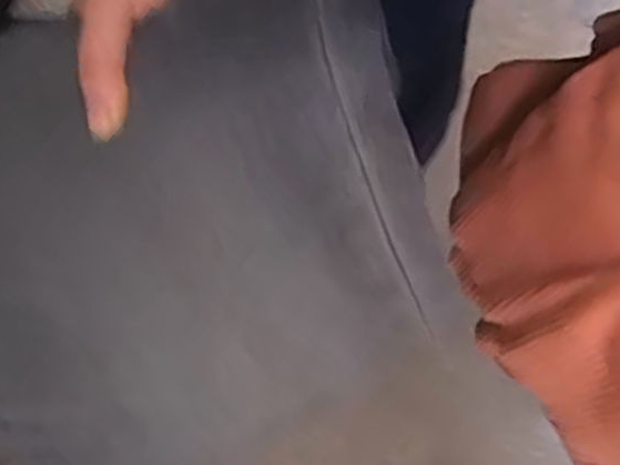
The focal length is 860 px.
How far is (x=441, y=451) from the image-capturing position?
3.314ft

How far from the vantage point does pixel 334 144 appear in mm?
341

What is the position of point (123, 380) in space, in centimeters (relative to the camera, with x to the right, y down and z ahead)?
(-8.9, 7.0, 40.8)

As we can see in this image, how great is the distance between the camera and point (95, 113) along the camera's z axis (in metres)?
0.359

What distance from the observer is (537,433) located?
39.55 inches

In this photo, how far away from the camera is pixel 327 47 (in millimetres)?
335

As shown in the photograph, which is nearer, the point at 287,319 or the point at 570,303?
the point at 287,319

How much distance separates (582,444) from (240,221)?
0.909 ft

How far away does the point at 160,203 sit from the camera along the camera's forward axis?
0.362 metres

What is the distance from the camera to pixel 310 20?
0.337 meters

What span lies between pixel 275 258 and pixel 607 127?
7.73 inches

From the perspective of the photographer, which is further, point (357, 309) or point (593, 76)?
point (593, 76)

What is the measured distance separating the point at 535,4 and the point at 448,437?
0.653 m

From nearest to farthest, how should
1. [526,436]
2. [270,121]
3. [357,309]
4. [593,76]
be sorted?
[270,121]
[357,309]
[593,76]
[526,436]

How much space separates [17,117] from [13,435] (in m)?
0.151

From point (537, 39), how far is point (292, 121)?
3.361ft

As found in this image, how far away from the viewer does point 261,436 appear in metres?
0.433

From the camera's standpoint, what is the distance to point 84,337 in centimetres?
39.6

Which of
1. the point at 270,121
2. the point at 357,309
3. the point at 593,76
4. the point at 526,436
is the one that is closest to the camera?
the point at 270,121

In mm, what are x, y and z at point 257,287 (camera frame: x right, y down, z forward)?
(-24, 25, 397)

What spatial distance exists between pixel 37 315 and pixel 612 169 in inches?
11.73

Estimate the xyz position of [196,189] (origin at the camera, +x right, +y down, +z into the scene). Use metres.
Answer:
(-0.047, -0.018, 0.354)
